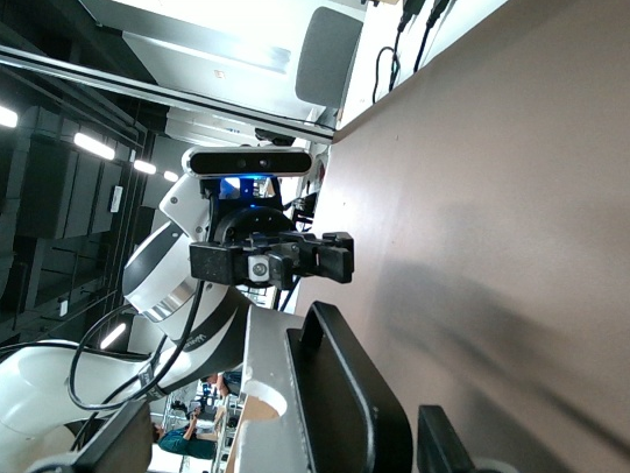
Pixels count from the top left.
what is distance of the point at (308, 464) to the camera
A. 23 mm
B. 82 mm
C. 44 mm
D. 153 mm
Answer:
D.
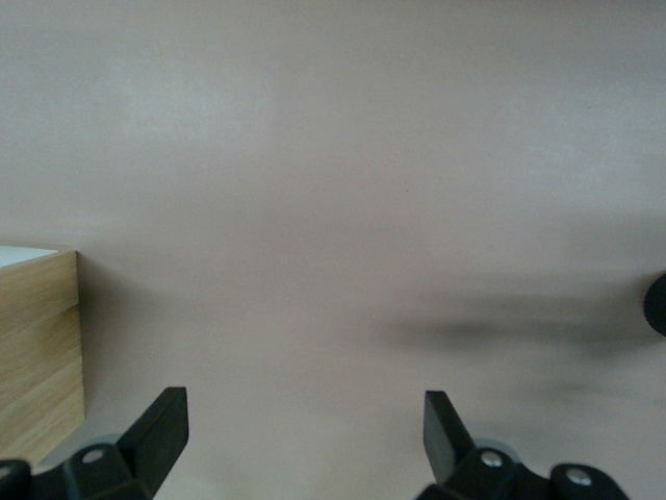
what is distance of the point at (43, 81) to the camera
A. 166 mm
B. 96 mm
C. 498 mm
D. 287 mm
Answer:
C.
